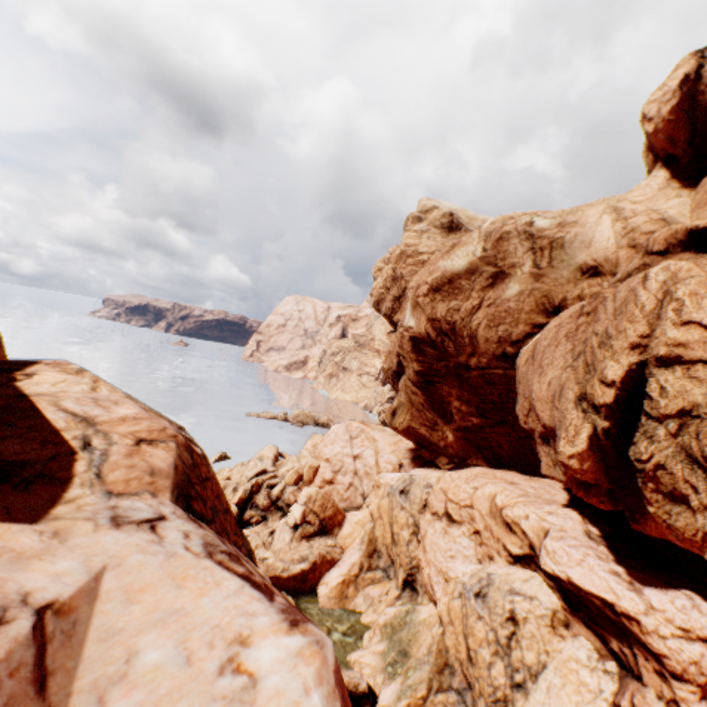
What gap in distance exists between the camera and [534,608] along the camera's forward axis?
19705mm

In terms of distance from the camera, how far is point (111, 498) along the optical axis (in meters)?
10.3

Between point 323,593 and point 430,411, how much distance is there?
14.1 meters

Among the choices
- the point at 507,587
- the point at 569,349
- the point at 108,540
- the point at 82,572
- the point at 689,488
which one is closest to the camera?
the point at 82,572

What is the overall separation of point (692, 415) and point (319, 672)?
1120 cm

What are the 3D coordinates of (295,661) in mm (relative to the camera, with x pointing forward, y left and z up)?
(8264, 1052, -5499)

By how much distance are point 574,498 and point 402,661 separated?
1167 cm

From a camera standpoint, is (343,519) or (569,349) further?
(343,519)

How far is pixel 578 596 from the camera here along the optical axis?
716 inches

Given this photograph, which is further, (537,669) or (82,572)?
(537,669)

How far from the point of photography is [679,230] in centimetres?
1680

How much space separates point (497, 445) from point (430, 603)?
31.9 feet

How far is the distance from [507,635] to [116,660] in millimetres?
17359

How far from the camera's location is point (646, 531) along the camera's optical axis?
16.5 m

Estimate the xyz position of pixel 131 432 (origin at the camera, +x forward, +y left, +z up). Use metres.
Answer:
(12.64, 6.19, -2.21)

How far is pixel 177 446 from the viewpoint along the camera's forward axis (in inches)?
517

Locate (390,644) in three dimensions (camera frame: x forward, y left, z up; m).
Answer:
(24.65, -1.84, -15.19)

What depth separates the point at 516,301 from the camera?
961 inches

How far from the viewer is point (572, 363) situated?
1759cm

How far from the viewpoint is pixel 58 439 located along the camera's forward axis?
36.8ft

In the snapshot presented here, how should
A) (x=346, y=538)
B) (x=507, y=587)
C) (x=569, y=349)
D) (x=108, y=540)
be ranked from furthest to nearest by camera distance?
(x=346, y=538) > (x=507, y=587) > (x=569, y=349) > (x=108, y=540)

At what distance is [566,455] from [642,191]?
42.4ft

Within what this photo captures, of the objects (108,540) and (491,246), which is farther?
(491,246)
